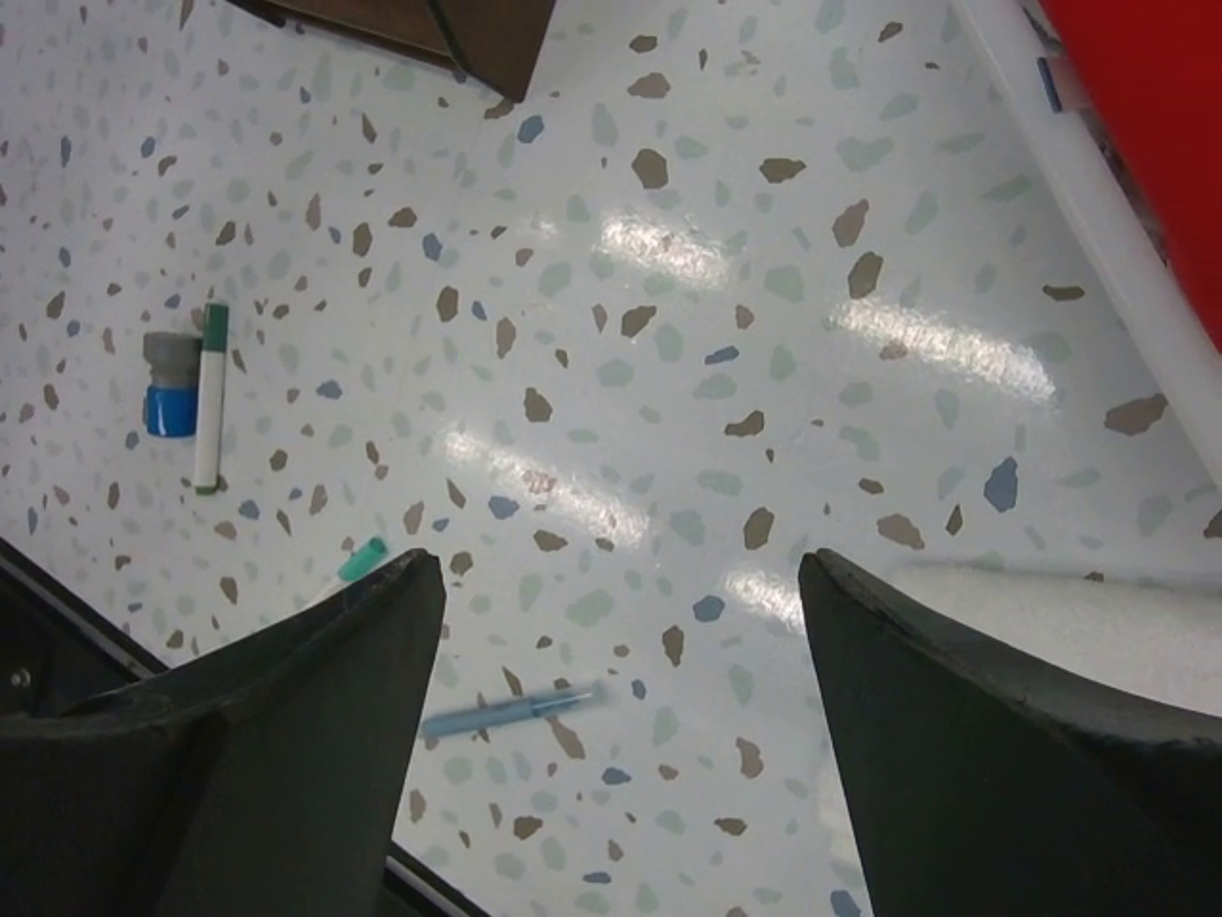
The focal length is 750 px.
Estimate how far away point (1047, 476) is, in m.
0.29
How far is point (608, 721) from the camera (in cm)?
38.1
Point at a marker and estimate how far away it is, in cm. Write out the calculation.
Position in the image: (214, 314)
Opposite edges: (205, 494), (217, 305)
Apparent size = sqrt((217 - 205)^2 + (494 - 305)^2) = 189 px
True size ≈ 12.0 cm
Depth = focal length * true size / apparent size = 750 * 12.0 / 189 = 47.6 cm
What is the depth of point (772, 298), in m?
0.33
